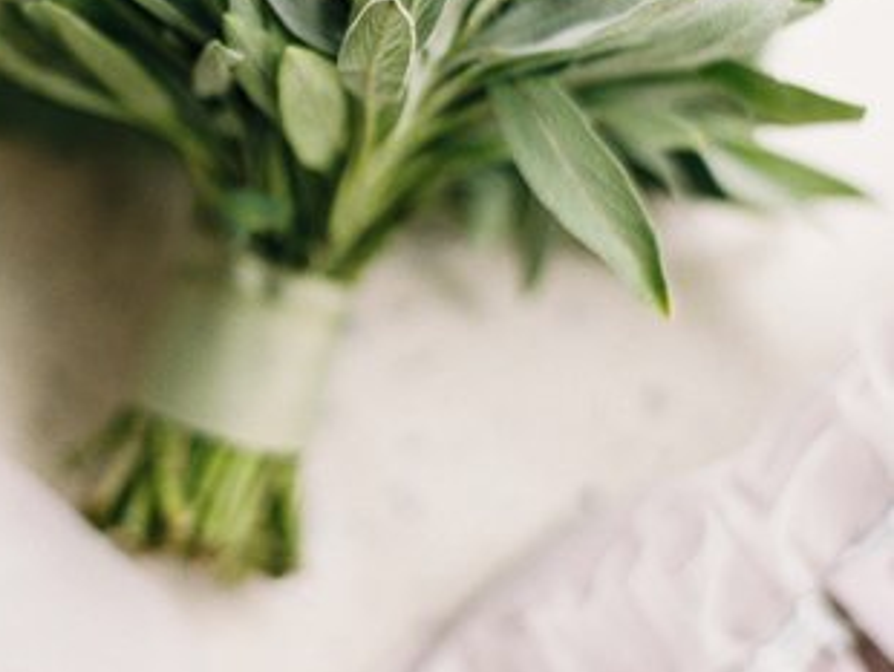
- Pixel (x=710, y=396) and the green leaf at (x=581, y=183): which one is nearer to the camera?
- The green leaf at (x=581, y=183).
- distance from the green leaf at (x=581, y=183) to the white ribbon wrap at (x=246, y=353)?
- 10.5 centimeters.
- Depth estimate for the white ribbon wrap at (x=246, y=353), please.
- 76.3 centimeters.
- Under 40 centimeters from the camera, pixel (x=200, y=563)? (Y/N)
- N.
